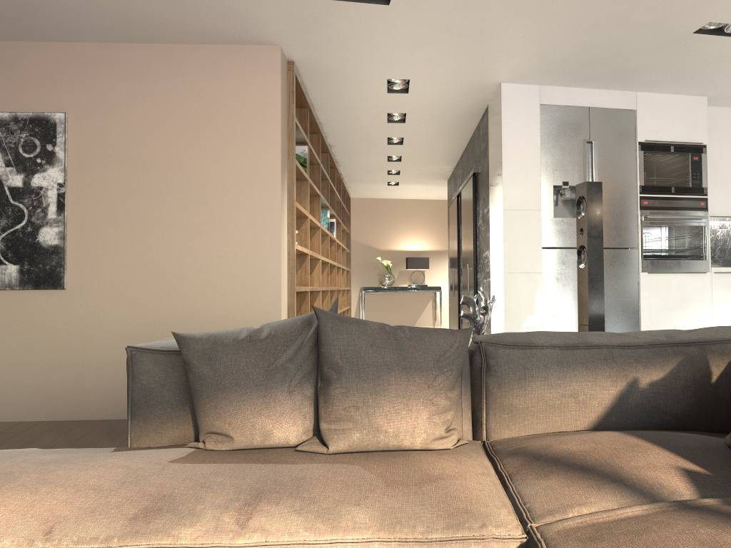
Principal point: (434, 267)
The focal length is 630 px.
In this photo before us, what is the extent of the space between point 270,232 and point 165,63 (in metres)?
1.33

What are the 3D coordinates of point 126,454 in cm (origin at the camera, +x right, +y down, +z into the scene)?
(-79, 48, 162)

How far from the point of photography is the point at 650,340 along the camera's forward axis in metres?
2.00

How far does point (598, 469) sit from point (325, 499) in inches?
23.9

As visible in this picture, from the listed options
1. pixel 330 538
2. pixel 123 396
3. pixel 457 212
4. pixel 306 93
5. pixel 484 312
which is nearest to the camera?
pixel 330 538

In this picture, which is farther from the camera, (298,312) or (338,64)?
(298,312)

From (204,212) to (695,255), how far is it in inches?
158

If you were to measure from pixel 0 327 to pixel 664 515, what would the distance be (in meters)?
4.40

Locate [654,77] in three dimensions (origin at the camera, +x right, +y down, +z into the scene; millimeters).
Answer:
(1746, -1512, 4987)

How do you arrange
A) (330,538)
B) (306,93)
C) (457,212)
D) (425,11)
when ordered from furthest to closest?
1. (457,212)
2. (306,93)
3. (425,11)
4. (330,538)

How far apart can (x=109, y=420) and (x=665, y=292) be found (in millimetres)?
4348

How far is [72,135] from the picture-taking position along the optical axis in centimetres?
416

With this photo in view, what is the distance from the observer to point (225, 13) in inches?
148

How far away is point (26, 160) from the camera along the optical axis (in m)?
4.11

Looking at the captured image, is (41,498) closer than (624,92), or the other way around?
(41,498)

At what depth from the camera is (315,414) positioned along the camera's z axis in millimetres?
1698

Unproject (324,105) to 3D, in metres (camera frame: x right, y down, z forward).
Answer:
(-1.00, -1.47, 5.69)

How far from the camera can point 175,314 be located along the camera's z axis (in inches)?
164

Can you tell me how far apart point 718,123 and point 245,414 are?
5.49 metres

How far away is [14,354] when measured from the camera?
4.09m

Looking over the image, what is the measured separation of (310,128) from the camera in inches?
243

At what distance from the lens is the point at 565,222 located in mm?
5169

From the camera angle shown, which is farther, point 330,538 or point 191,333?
point 191,333
